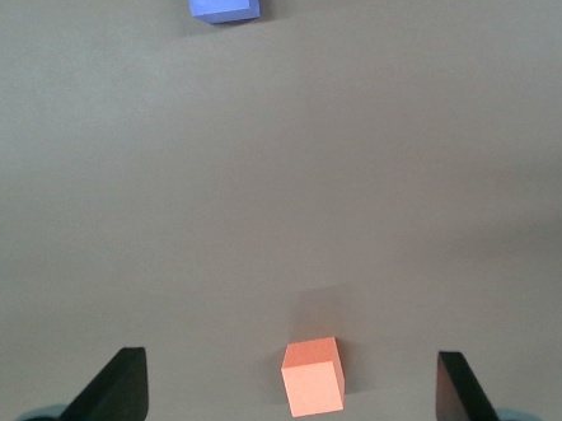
How far is it, along the gripper's heading, from the fingertips to the cube at (313, 369)? Report lengths in inches. Return JSON.
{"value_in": 14.8}

